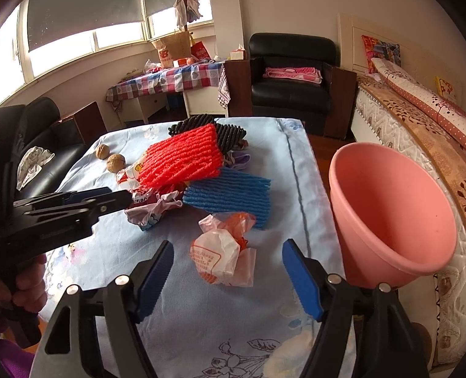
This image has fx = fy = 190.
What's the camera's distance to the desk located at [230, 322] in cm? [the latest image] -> Looking through the camera, the desk located at [230, 322] is about 13 cm away.
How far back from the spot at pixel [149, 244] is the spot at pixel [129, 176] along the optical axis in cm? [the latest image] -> The depth gap between the spot at pixel [149, 244] and the farther spot at pixel [129, 176] is 5 cm.
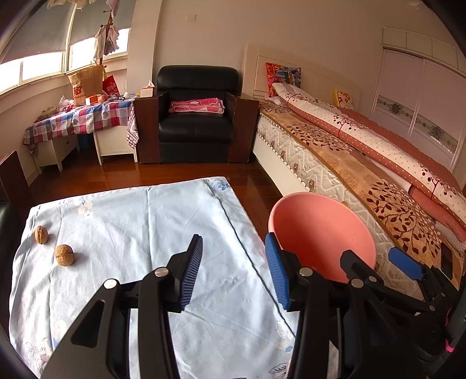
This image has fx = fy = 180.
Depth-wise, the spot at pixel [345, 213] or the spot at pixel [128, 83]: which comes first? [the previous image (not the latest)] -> For the spot at pixel [345, 213] versus the spot at pixel [128, 83], closer to the camera is the spot at pixel [345, 213].
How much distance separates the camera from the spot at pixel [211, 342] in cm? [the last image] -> The depth at the spot at pixel [211, 342] is 16 cm.
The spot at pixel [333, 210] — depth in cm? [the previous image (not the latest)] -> From where the picture was taken, the spot at pixel [333, 210] is about 20 cm away.
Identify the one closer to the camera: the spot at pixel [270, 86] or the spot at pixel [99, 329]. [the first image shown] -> Between the spot at pixel [270, 86] and the spot at pixel [99, 329], the one closer to the camera is the spot at pixel [99, 329].
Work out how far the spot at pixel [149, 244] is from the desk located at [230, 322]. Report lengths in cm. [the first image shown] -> The segment joining the spot at pixel [149, 244] and the desk located at [230, 322] has a length of 12 cm.
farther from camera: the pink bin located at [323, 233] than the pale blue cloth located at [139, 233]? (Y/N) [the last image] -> Y
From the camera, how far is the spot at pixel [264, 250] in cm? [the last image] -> The distance from the camera to the spot at pixel [264, 250] comes out to 27 cm.
